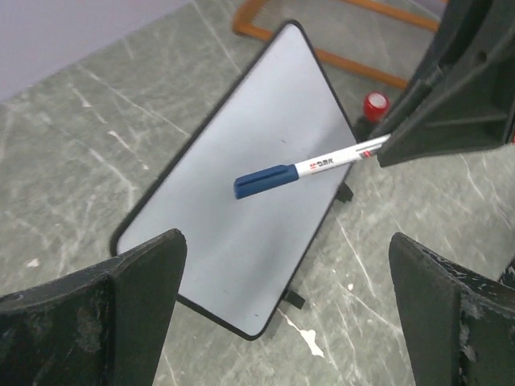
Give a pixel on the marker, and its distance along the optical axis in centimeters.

(315, 168), 21.5 centimeters

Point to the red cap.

(376, 104)

